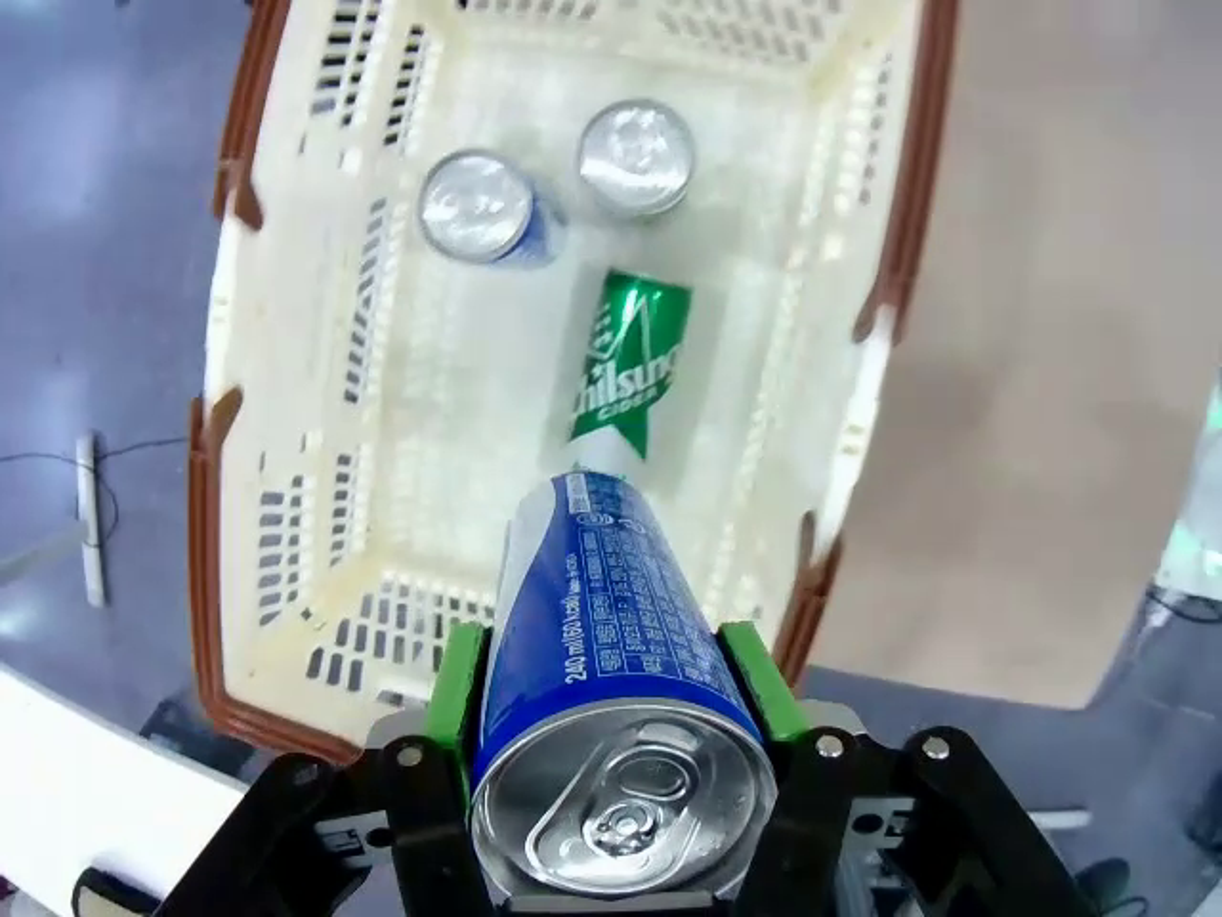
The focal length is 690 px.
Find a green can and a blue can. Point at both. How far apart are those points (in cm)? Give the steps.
Green can: pixel (631, 362), depth: about 37.2 cm
Blue can: pixel (608, 633), depth: about 11.7 cm
Difference across the image: about 8.8 cm
Depth difference = 37.2 - 11.7 = 25.5 cm
Total distance = sqrt(difference across the image^2 + depth difference^2) = sqrt(8.8^2 + 25.5^2) = 27.0 cm
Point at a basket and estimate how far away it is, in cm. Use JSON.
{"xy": [235, 251], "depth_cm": 22.7}
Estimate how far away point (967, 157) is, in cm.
37.0
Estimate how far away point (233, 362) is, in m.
0.247
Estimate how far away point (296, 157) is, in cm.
25.1
